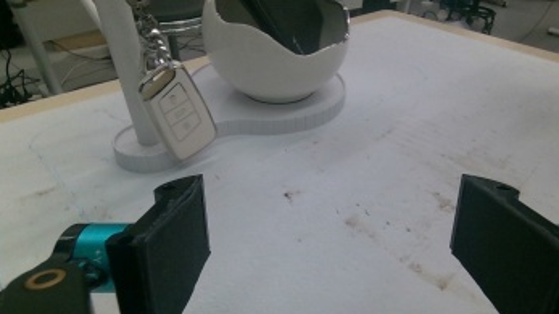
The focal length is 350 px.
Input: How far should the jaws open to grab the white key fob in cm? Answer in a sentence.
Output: Edge to edge, the white key fob spans 3.7 centimetres.
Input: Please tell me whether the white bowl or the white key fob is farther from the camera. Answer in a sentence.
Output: Between the white bowl and the white key fob, the one lying at greater depth is the white bowl.
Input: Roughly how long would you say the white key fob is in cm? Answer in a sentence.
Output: The longest measurement of the white key fob is around 6.6 centimetres.
